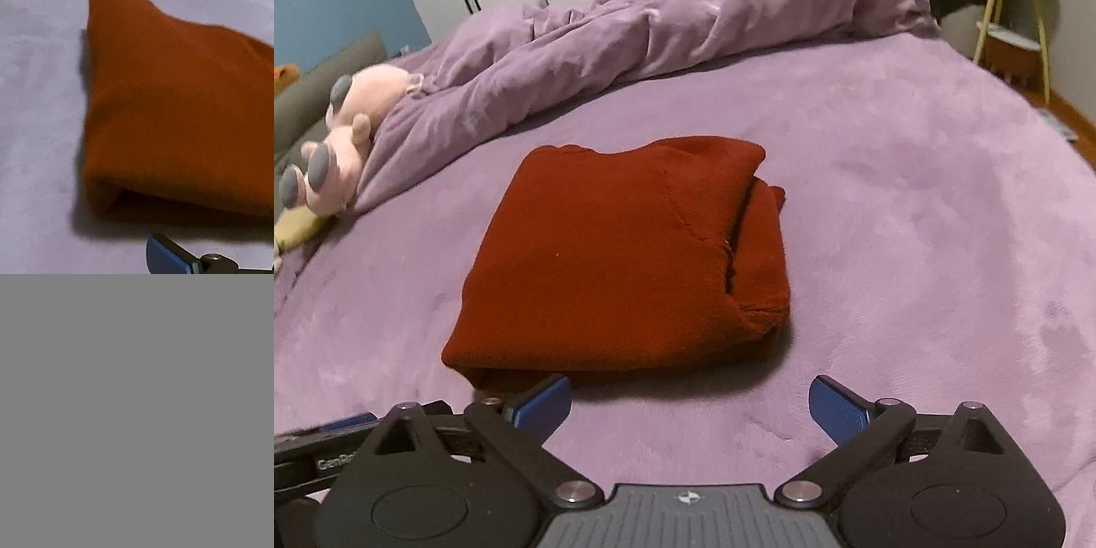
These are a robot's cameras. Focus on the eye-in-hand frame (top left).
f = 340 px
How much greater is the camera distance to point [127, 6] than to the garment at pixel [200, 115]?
roughly 6.9cm
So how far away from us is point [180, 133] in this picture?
roughly 21.2cm
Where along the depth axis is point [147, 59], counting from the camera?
roughly 24.3cm
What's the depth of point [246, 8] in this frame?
roughly 52.6cm
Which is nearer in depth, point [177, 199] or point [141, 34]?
point [177, 199]
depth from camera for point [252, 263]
roughly 21.7cm
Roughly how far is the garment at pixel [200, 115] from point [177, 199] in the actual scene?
roughly 6.0cm
